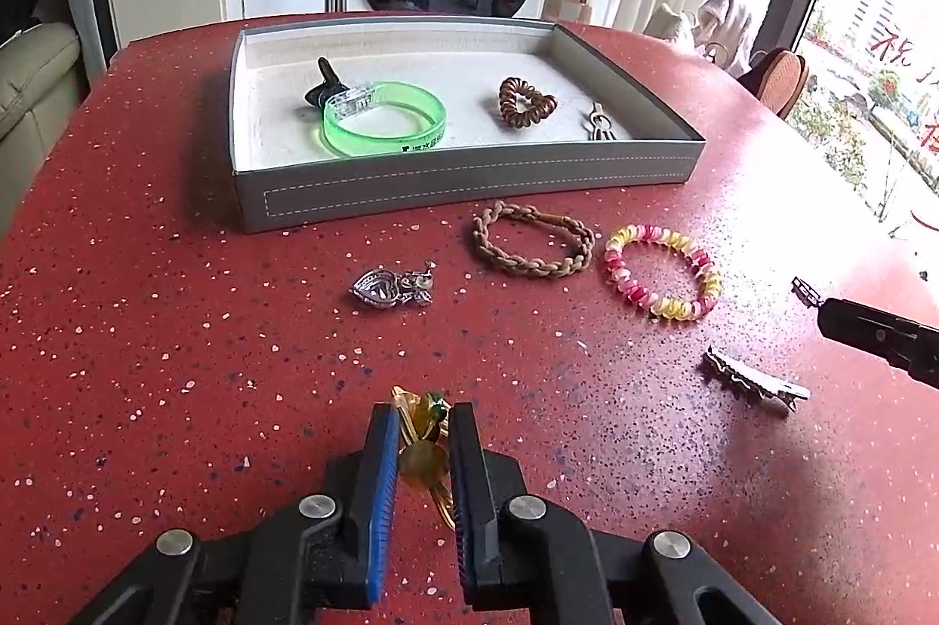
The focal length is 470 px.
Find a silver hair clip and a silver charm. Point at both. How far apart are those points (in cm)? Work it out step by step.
Silver hair clip: at (755, 382), depth ≈ 18.0 cm
Silver charm: at (392, 288), depth ≈ 19.6 cm
Gap across the image ≈ 17.8 cm
Depth gap = 19.6 − 18.0 = 1.6 cm
Total distance = √(gap across the image² + depth gap²) = √(17.8² + 1.6²) = 17.9 cm
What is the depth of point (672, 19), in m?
0.759
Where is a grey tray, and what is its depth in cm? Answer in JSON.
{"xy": [465, 185], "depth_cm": 23.3}
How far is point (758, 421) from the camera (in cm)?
17.3
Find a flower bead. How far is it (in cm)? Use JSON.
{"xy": [420, 458], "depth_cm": 11.8}
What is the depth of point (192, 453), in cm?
14.7
